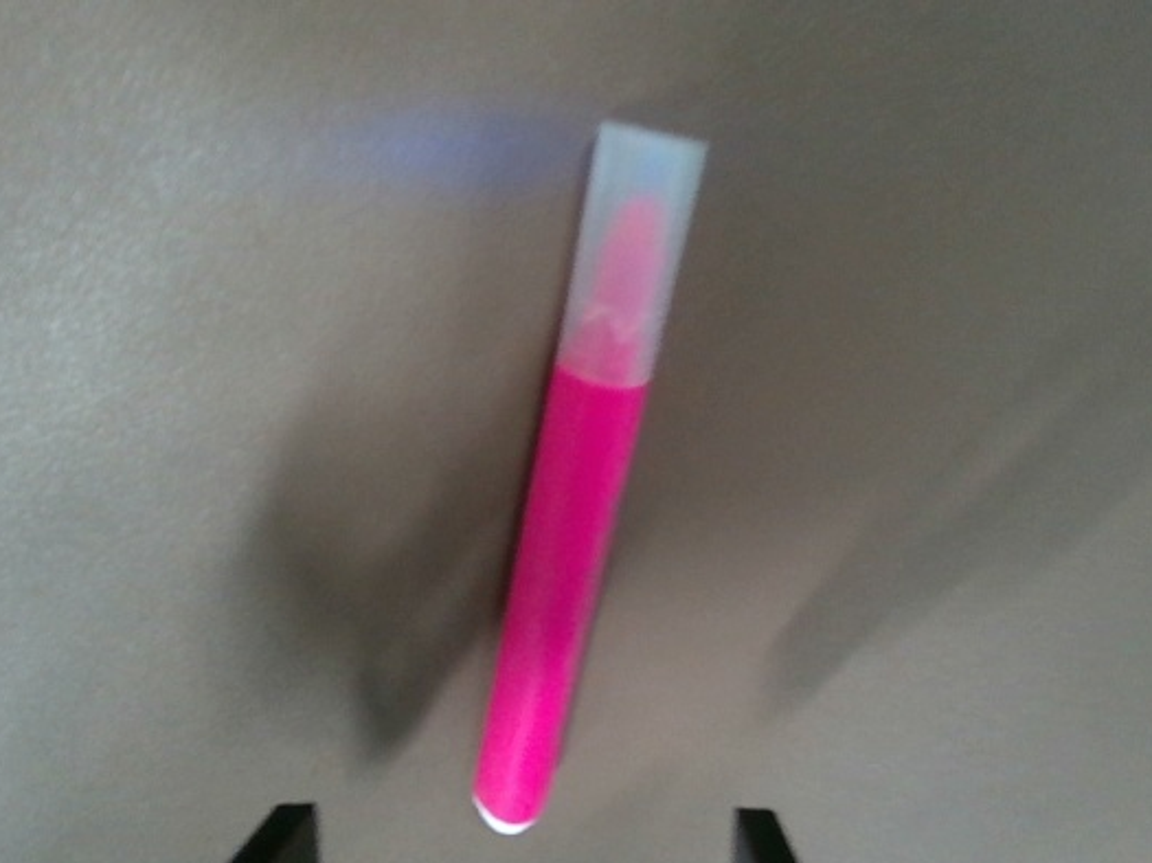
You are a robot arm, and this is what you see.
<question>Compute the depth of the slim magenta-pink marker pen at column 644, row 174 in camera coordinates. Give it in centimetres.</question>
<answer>12.3 cm, roughly.</answer>
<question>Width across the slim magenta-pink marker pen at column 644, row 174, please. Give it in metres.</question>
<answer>Somewhere near 0.016 m.</answer>
